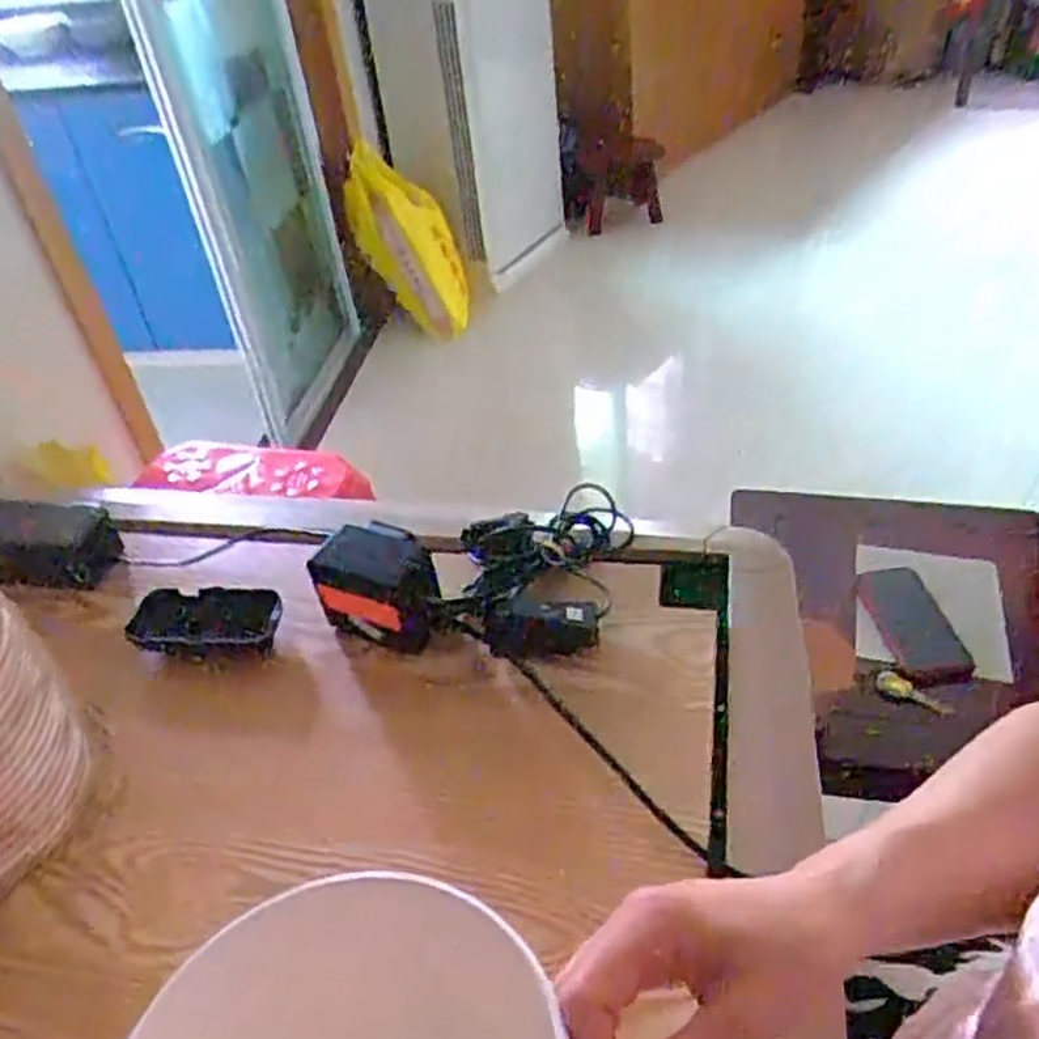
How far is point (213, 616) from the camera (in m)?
0.65
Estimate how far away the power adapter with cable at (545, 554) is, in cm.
66.8
